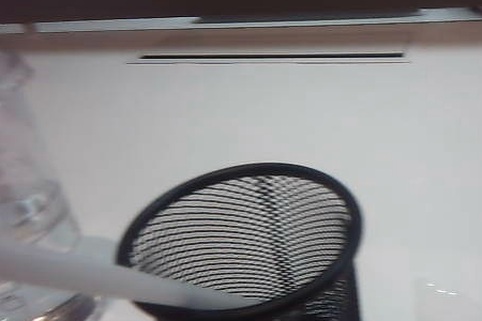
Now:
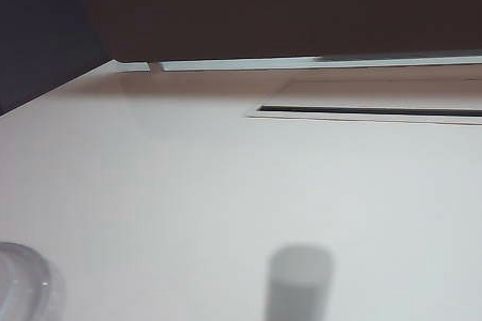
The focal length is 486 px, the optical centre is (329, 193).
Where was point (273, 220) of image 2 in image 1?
[158, 128]
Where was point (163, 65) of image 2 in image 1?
[39, 27]
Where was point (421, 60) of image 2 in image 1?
[283, 22]
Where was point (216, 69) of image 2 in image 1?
[93, 30]
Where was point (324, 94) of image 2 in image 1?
[199, 46]
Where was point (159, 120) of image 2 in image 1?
[38, 69]
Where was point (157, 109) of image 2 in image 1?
[36, 61]
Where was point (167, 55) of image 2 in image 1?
[41, 15]
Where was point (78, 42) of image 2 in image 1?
out of view
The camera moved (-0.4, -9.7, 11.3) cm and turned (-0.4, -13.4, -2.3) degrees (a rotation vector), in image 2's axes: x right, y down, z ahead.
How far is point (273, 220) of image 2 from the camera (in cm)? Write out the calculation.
Same point in image 1: (158, 128)
Lens distortion: small
Corrected for the turn = (158, 128) rotated by (0.4, 13.4, 2.3) degrees = (281, 124)
Parallax in y = 124 - 220 = -96 px
Pixels from centre = 124 - 193 = -69 px
Depth = (focal length · move down - pixels from centre · move ahead) / parallax = (486 · (-9.7) - (-69) · 11.3) / (-96) = (-4714.2 - (-779.7)) / (-96) = -3934.5 / (-96) = 41.0 cm
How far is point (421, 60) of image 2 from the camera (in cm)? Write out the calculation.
Same point in image 1: (283, 22)
Lens distortion: small
Corrected for the turn = (283, 22) rotated by (0.4, 13.4, 2.3) degrees = (404, 18)
Parallax in y = 18 - 60 = -42 px
Pixels from centre = 18 - 193 = -175 px
Depth = (focal length · move down - pixels from centre · move ahead) / parallax = (486 · (-9.7) - (-175) · 11.3) / (-42) = (-4714.2 - (-1977.5)) / (-42) = -2736.7 / (-42) = 65.2 cm
